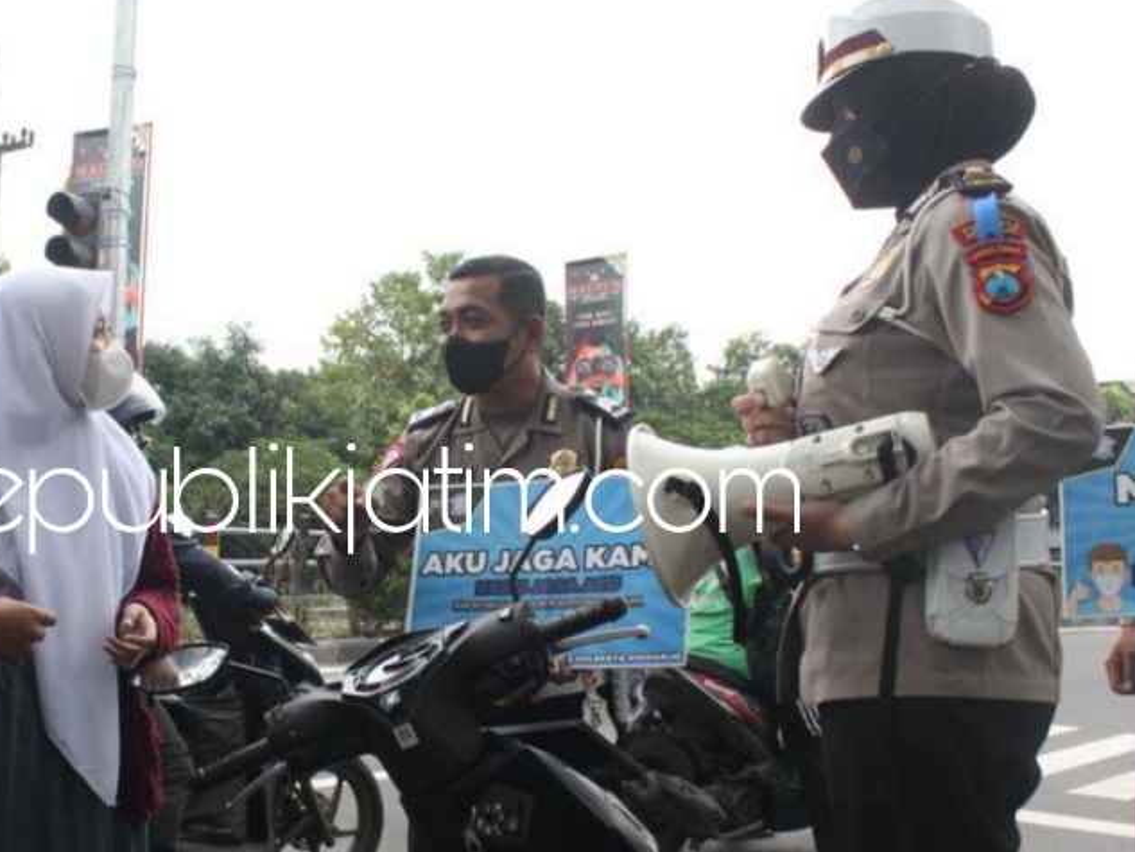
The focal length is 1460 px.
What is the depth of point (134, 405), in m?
4.684
